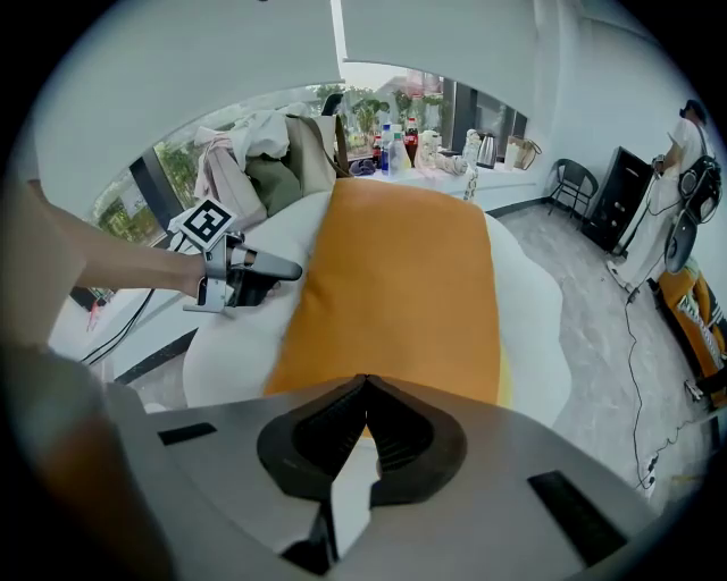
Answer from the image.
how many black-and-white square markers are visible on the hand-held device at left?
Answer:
There is one marker visible.
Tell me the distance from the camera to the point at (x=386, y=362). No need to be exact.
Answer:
0.24 m
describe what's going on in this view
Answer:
A gripper's jaws are at the bottom of the frame, facing an orange rectangular item on a puffy white surface. An arm with a gripper device and a black-and-white marker reaches in from the left. Behind are a window sill with bottles and bags, and a room with someone standing on the right.
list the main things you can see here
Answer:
orange rectangular item, puffy white surface, arm with gripper device, bottles, bags and cloth, window blinds, black chair, black cabinet, person, cables
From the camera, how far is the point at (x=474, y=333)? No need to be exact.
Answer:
0.26 m
